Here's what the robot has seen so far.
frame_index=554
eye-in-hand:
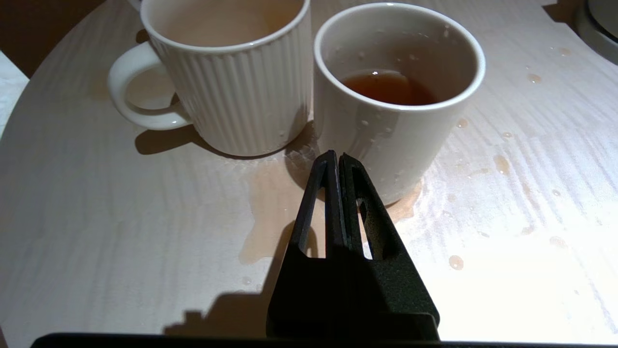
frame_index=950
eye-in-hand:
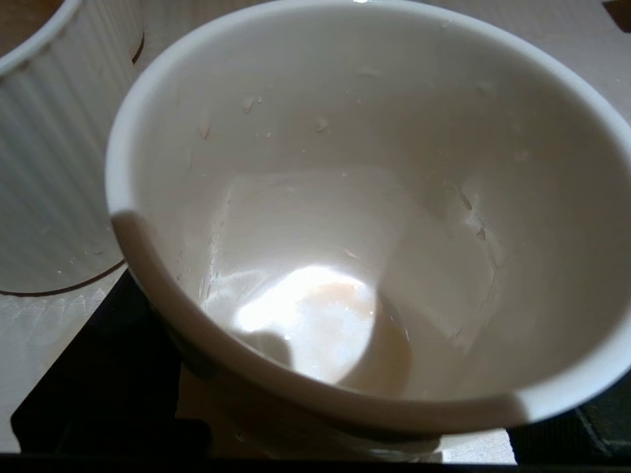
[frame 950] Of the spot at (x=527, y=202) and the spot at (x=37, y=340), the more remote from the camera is the spot at (x=37, y=340).
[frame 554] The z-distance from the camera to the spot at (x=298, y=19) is one hundred seventy-five millimetres.
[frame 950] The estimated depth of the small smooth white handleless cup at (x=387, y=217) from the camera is one hundred sixty-one millimetres.
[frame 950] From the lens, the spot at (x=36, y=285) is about one hundred fifty-nine millimetres away.
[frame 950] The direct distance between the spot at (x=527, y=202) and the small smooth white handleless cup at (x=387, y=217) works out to fifty-three millimetres.
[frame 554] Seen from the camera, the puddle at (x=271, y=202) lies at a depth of two hundred twenty-seven millimetres.
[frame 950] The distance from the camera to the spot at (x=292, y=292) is one hundred eighty-one millimetres.
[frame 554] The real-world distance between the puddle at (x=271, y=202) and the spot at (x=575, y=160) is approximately two hundred forty-one millimetres.
